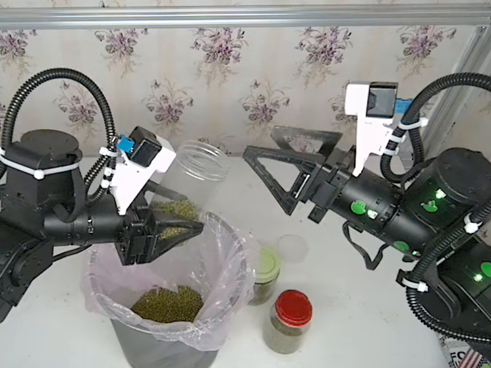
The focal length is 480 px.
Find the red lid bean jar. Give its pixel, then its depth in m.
(291, 312), 0.823 m
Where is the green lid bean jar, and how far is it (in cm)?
(269, 270), 89.5 cm
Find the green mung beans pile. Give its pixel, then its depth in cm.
(176, 303), 92.5 cm
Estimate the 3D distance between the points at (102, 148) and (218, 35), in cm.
64.9
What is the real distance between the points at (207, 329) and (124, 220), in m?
0.21
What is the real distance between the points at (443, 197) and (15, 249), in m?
0.38
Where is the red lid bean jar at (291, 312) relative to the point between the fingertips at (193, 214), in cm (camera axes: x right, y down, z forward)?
17.3, 17.3, 22.2
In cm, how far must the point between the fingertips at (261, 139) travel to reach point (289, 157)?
7.2
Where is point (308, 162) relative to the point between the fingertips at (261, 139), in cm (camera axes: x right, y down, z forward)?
3.2, 3.2, -7.8
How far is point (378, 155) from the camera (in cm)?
49.2
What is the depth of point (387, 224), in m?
0.48
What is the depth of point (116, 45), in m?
1.05
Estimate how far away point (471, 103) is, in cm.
109.7
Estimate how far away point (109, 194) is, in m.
0.55
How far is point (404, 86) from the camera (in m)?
1.14
